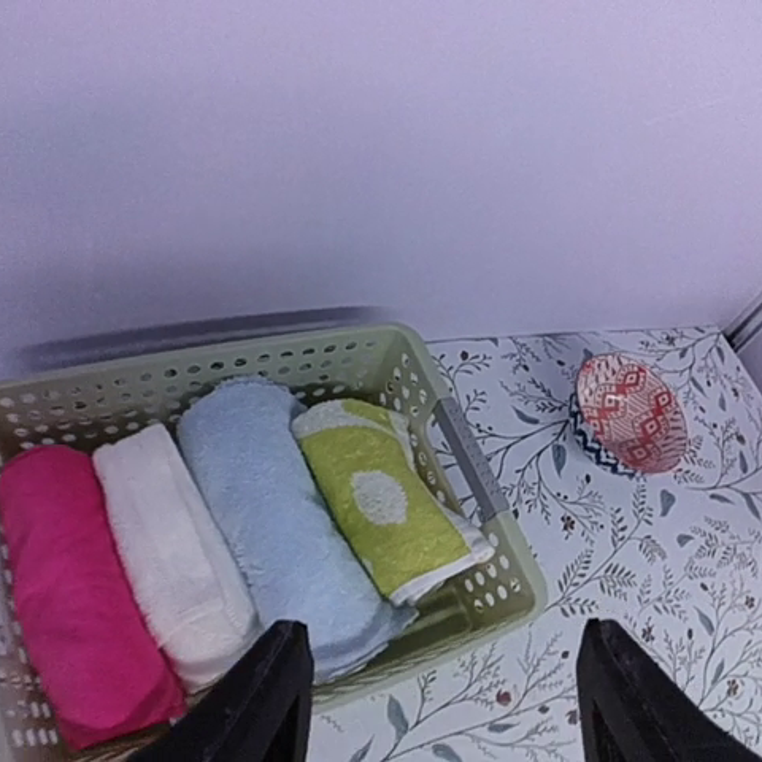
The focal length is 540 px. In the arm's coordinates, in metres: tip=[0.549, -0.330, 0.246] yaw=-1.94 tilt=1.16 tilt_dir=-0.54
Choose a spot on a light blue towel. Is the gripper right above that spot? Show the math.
Light blue towel: pixel (307, 578)
Going straight down, the gripper lands at: (294, 705)
Gap right in the picture: about -0.007 m (as if seen from straight overhead; perspective puts the point's pixel right of the landing spot)
Gap up in the picture: about 0.064 m
Picture right, in the arm's axes = (cos(yaw), sin(yaw)) = (cos(-1.94), sin(-1.94)) = (-0.361, -0.933)
Picture up, in the arm's axes = (-sin(yaw), cos(yaw)) = (0.933, -0.361)
Move = gap right * picture right + gap up * picture up = -0.007 * (-0.361, -0.933) + 0.064 * (0.933, -0.361) = (0.062, -0.017) m
Target = tip + move = (0.549, -0.330) + (0.062, -0.017) = (0.611, -0.347) m
Length of the move = sqrt(0.062^2 + (-0.017)^2) = 0.064 m
Lined up (within 0.02 m)? 0.064 >= 0.02, so no
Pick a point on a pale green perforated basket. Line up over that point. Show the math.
Pale green perforated basket: pixel (88, 405)
Going straight down, the gripper lands at: (294, 705)
Gap right in the picture: about -0.153 m
Gap up in the picture: about 0.139 m
Picture right, in the arm's axes = (cos(yaw), sin(yaw)) = (cos(-1.94), sin(-1.94)) = (-0.361, -0.933)
Picture up, in the arm's axes = (-sin(yaw), cos(yaw)) = (0.933, -0.361)
Move = gap right * picture right + gap up * picture up = -0.153 * (-0.361, -0.933) + 0.139 * (0.933, -0.361) = (0.185, 0.093) m
Target = tip + move = (0.549, -0.330) + (0.185, 0.093) = (0.734, -0.237) m
Length of the move = sqrt(0.185^2 + 0.093^2) = 0.207 m
Lined up already (within 0.02 m)? 0.207 >= 0.02, so no
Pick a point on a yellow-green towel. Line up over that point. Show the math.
Yellow-green towel: pixel (411, 543)
Going straight down, the gripper lands at: (294, 705)
Gap right in the picture: about 0.046 m
Gap up in the picture: about 0.087 m
Picture right, in the arm's axes = (cos(yaw), sin(yaw)) = (cos(-1.94), sin(-1.94)) = (-0.361, -0.933)
Picture up, in the arm's axes = (-sin(yaw), cos(yaw)) = (0.933, -0.361)
Move = gap right * picture right + gap up * picture up = 0.046 * (-0.361, -0.933) + 0.087 * (0.933, -0.361) = (0.065, -0.074) m
Target = tip + move = (0.549, -0.330) + (0.065, -0.074) = (0.614, -0.404) m
Length of the move = sqrt(0.065^2 + (-0.074)^2) = 0.098 m
Lined up already (within 0.02 m)? 0.098 >= 0.02, so no
